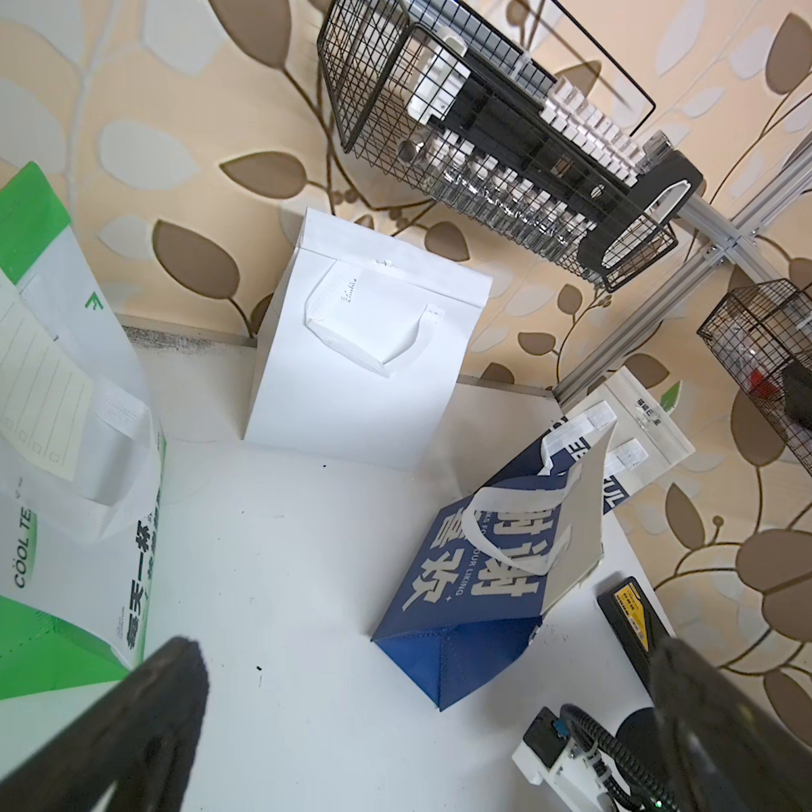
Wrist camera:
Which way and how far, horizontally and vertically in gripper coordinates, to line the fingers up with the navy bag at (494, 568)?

Go 0.064 m to the right and 0.237 m down.

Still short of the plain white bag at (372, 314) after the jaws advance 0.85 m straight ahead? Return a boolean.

False

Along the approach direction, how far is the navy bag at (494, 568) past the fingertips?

About 0.257 m along the axis.

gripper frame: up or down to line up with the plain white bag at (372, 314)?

Go down.

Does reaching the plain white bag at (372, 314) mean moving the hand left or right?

From what I can see, left.

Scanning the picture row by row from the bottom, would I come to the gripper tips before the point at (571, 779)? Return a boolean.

False.

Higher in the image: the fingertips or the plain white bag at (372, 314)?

In the image, the plain white bag at (372, 314) appears higher than the fingertips.

